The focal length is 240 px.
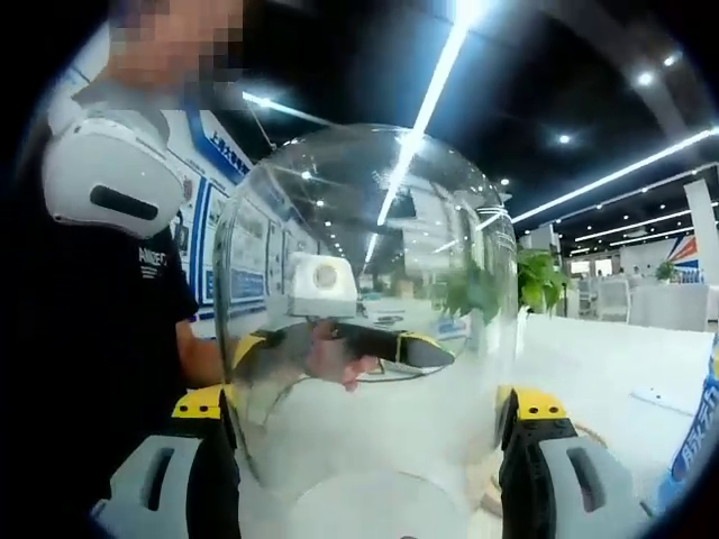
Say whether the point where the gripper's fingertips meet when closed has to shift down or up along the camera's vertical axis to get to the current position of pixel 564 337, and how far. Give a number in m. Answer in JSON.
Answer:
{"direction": "down", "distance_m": 0.154}

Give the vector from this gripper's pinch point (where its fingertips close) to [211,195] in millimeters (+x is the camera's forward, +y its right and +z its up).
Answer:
(1592, -1429, 776)

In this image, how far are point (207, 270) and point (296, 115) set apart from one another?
1.945 metres

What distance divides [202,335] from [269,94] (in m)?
2.462

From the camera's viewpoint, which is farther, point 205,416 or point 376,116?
point 376,116

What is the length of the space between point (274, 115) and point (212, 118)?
2.781 feet

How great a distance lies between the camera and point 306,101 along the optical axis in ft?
6.596

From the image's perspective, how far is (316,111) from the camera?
85.90 inches

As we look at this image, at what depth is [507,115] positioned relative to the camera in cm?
190.1

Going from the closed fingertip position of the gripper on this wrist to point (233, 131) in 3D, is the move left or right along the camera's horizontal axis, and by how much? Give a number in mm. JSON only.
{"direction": "left", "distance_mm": 1467}

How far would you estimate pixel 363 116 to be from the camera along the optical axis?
2.263 metres

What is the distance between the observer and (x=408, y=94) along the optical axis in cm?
188.8

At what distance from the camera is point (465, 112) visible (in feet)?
6.767

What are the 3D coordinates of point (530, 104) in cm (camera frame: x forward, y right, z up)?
(161.3, 178.0, 187.0)

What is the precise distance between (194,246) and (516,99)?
11.169 feet

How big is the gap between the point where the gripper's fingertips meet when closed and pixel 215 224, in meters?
2.264

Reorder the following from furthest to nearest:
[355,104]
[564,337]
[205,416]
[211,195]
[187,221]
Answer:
[355,104], [211,195], [187,221], [564,337], [205,416]

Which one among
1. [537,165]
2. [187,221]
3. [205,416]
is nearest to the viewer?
[205,416]

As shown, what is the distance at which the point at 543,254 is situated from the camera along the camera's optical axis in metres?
0.507

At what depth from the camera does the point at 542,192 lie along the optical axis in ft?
10.383

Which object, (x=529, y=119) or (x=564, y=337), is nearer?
(x=564, y=337)

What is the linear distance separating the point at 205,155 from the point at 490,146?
330.7 centimetres

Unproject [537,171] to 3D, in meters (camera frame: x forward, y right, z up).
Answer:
(2.707, 2.611, 1.609)

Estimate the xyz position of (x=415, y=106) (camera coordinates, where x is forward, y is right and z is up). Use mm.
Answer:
(2034, 502, 1817)

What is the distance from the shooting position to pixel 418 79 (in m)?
1.667

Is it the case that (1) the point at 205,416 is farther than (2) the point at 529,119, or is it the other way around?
(2) the point at 529,119

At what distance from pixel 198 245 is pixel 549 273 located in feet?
7.120
